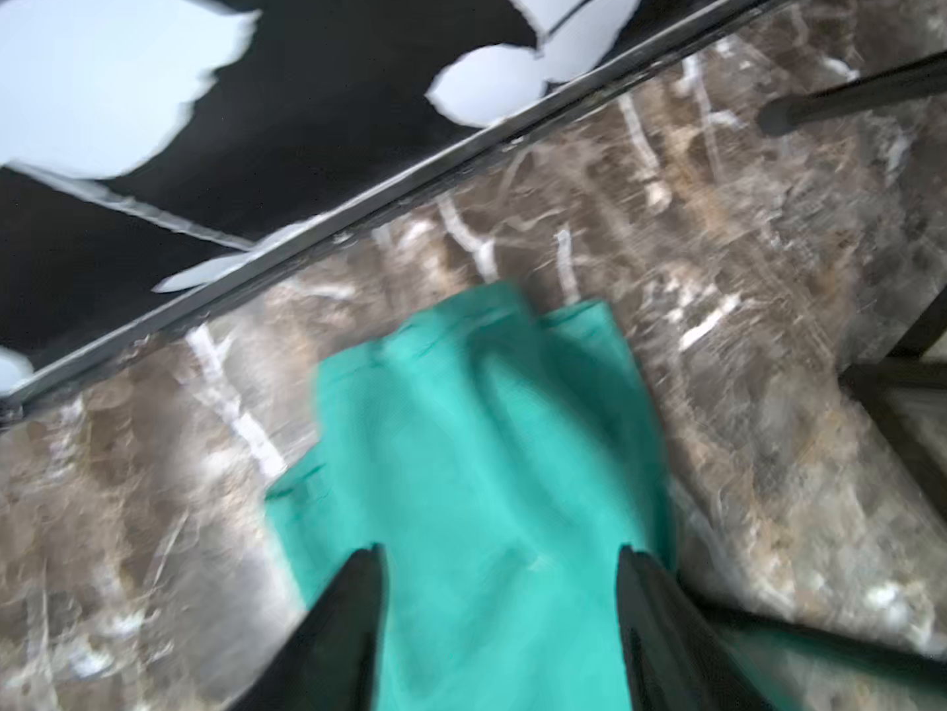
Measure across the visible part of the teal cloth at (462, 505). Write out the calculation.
Physical size ≈ 21.1 cm
Endpoints: (267, 507), (666, 503)
Size in the image = sqrt((666 - 267)^2 + (507 - 503)^2) = 399 px
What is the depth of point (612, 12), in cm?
26.8
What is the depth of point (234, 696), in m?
0.236
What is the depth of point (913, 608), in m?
0.220
